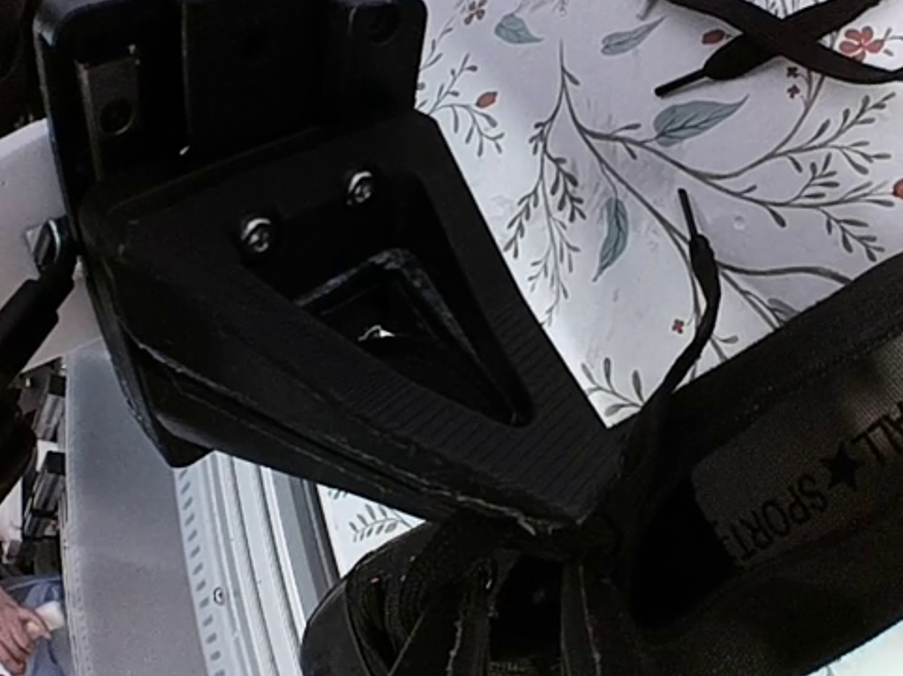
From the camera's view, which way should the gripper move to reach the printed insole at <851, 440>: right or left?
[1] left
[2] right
2

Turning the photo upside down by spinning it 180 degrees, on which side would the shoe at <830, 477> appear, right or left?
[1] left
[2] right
1

